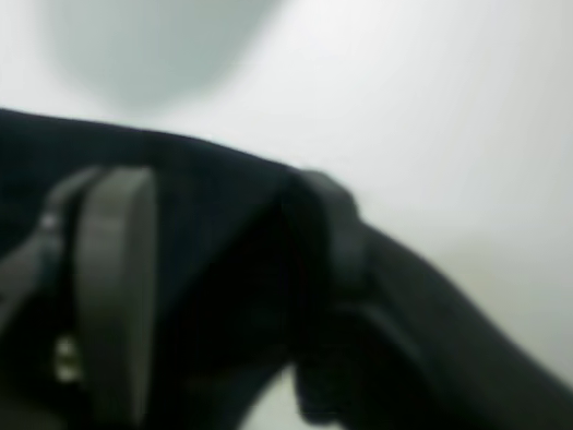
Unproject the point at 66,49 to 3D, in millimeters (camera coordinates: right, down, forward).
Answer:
(-65, -49, 168)

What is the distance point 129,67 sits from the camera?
0.554 feet

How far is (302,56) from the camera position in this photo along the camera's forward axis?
0.173m

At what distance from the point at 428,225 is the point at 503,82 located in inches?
1.77

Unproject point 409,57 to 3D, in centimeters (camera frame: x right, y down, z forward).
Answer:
(3.5, -4.5, 17.5)

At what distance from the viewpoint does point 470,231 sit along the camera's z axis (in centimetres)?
17.2

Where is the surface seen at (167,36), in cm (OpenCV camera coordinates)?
(-3.5, -5.2, 17.0)

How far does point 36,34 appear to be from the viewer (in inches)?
6.60

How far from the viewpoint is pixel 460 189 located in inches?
6.81

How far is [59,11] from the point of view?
16.9cm

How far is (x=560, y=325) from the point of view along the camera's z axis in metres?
0.172

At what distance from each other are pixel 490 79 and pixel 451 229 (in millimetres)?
44

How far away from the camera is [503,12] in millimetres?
178

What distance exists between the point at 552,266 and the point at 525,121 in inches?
1.62

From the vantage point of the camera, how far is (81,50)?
168 mm

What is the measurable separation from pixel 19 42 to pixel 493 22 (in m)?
0.136

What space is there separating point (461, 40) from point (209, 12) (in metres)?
0.072
